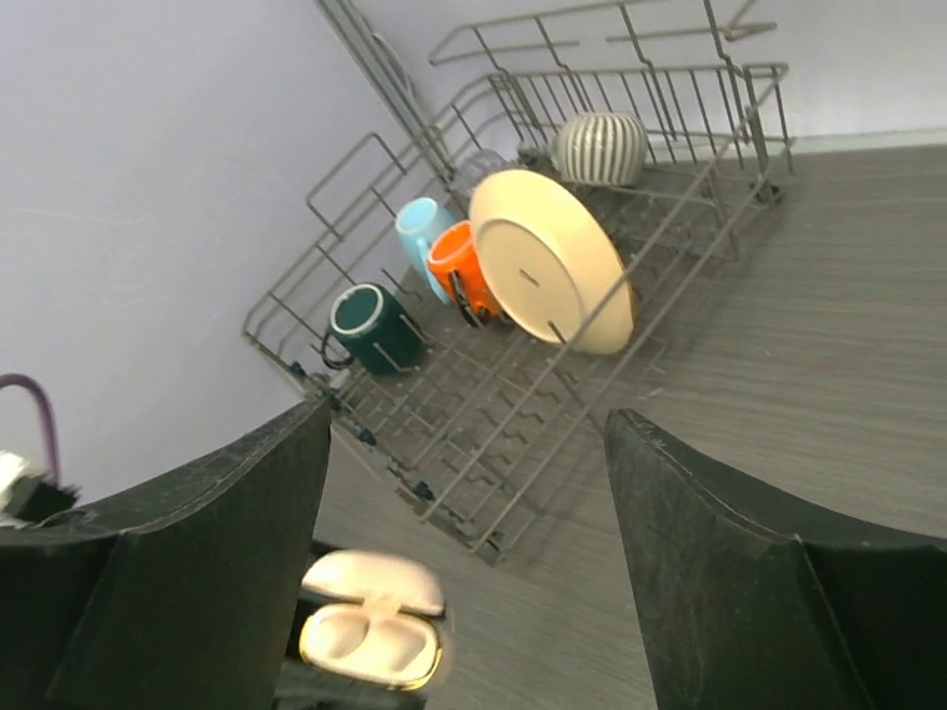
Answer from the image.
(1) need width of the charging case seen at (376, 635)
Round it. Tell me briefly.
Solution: I'd estimate 5 cm.
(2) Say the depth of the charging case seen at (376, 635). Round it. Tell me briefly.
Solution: Roughly 20 cm from the viewpoint.
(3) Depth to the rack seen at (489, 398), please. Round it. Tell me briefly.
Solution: It's roughly 64 cm from the lens.
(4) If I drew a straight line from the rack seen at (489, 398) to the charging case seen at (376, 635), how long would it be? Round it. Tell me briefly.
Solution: About 44 cm, straight-line.
